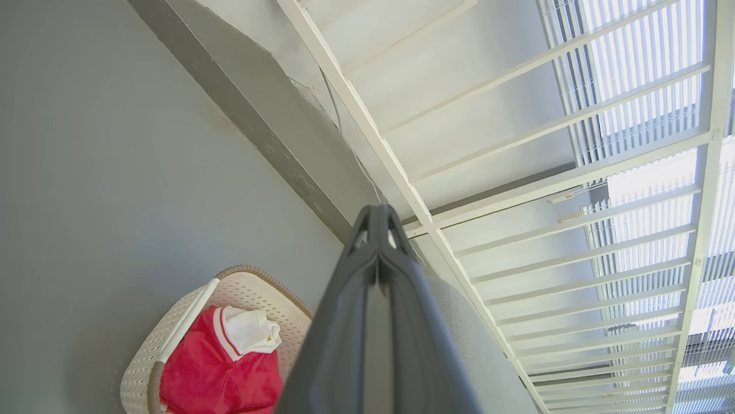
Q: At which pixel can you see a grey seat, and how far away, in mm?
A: I'd need a view that shows the grey seat, and this one doesn't.
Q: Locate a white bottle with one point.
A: I can't tell, because I don't see any white bottle.
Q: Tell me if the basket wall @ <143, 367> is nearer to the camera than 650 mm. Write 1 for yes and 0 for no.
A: 1
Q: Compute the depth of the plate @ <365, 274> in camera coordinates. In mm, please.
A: This photo doesn't show any plate.
